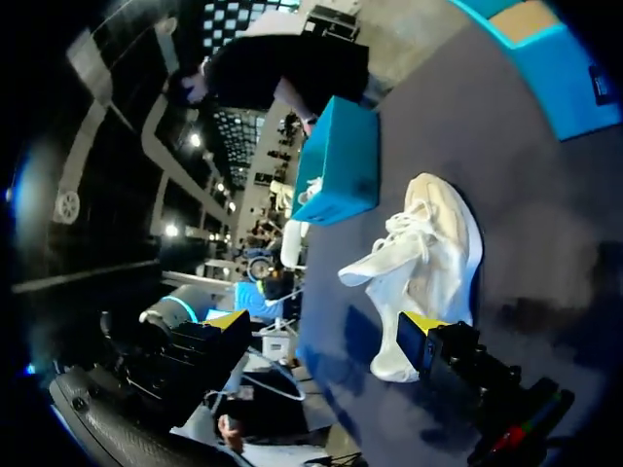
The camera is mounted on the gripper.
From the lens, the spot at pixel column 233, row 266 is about 670.2 centimetres away.
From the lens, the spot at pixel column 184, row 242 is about 617.0 centimetres away.
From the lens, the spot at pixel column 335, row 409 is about 48.2 centimetres away.
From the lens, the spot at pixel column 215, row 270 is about 657.2 centimetres away.
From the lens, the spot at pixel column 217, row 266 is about 658.8 centimetres away.
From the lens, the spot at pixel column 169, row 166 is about 499.8 centimetres away.
